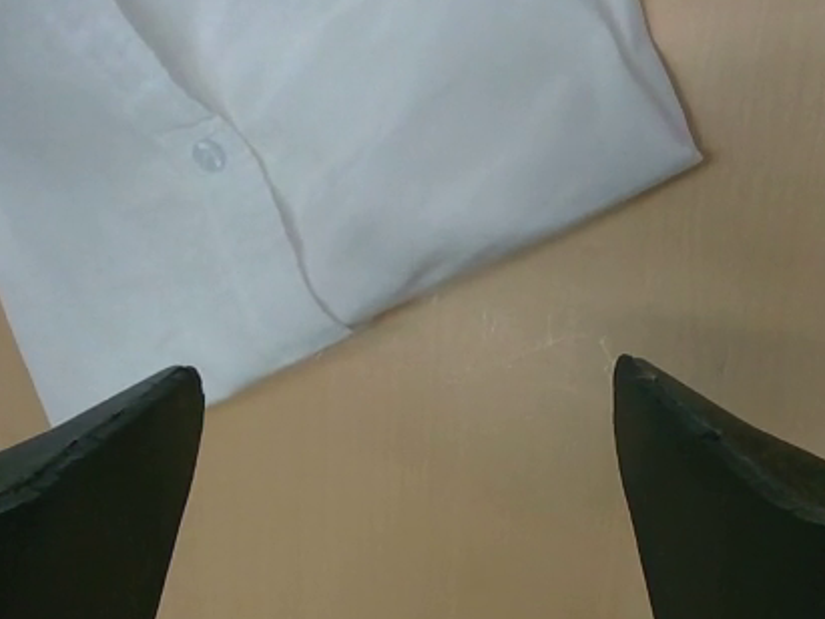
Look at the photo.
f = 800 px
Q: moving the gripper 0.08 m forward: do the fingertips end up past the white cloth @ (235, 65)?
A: nope
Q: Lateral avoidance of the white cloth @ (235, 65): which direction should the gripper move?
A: right
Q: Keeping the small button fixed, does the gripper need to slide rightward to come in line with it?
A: nope
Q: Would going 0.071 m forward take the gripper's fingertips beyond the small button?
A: nope
